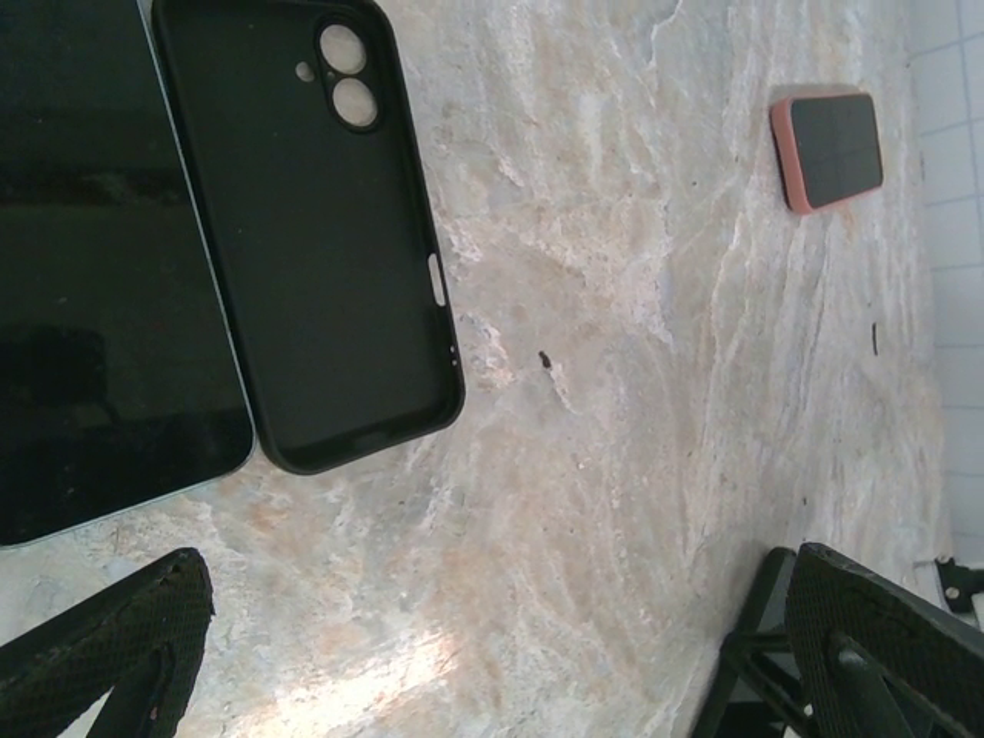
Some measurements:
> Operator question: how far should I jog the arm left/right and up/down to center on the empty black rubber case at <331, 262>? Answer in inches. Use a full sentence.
The in-plane displacement between the gripper axis and the empty black rubber case at <331, 262> amounts to 2.1 inches to the left and 0.6 inches up.
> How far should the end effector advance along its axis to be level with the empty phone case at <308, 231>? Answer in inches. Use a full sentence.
Projected onto the approach axis, the distance from the fingertips to the empty phone case at <308, 231> comes to 4.8 inches.
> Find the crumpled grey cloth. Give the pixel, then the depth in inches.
I can't answer that: there isn't a crumpled grey cloth in the photo.
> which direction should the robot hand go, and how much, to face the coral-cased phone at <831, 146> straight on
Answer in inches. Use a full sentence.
Before approaching the coral-cased phone at <831, 146>, the arm must first move 9.0 inches to the right and 0.9 inches up.
